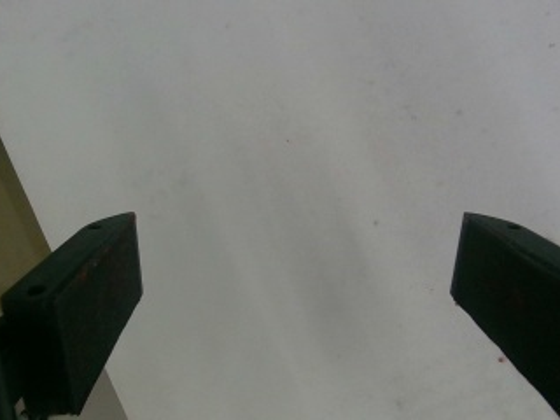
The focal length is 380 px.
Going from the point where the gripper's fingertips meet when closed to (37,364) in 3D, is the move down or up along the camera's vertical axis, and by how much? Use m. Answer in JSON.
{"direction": "down", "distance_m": 0.019}

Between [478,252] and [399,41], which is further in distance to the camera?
[399,41]

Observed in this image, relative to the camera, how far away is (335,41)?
18.7 cm

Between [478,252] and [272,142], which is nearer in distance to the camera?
[478,252]

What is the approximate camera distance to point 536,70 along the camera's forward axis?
0.181 metres

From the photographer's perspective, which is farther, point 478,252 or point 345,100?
point 345,100

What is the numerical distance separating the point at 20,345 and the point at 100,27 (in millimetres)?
187

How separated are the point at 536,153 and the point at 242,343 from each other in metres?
0.170

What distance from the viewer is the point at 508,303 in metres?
0.082

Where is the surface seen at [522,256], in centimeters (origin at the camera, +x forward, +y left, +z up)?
(7.7, -4.8, -0.9)

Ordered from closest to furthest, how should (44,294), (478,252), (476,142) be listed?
(44,294) < (478,252) < (476,142)

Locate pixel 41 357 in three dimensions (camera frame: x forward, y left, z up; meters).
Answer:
(0.060, 0.039, -0.024)

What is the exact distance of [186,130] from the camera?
0.194 meters

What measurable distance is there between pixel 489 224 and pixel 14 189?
0.346 metres

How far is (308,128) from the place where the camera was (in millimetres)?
190

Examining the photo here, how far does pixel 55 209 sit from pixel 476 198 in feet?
0.713

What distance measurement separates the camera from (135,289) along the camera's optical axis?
0.091 meters

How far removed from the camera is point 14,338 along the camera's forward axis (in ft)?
0.191

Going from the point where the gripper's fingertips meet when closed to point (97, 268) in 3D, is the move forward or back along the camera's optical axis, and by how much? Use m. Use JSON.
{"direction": "back", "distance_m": 0.042}

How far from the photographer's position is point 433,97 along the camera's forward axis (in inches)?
7.28

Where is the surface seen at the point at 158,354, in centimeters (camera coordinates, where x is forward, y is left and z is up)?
(20.1, 6.6, -7.8)

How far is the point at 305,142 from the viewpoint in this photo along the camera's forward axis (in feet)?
0.624

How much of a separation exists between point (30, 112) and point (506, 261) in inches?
8.92

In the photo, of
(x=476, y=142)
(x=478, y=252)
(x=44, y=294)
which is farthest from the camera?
(x=476, y=142)

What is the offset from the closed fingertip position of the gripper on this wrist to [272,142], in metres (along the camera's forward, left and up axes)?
(0.079, 0.007, 0.040)

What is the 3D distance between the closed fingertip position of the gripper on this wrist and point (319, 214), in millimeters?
81

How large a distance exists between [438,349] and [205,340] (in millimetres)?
117
